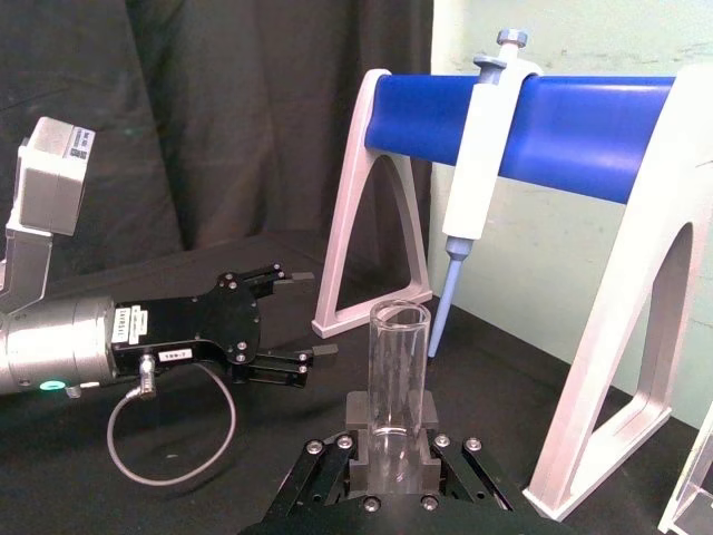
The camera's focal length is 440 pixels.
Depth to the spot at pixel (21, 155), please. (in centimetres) That's 18.8cm.
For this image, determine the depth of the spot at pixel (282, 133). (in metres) The spot at pixel (282, 133) sits about 0.734m away.
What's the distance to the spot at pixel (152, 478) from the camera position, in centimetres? The depth is 32.5cm.
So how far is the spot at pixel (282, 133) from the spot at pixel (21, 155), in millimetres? About 574mm, straight-line.
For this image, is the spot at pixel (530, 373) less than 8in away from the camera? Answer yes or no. No
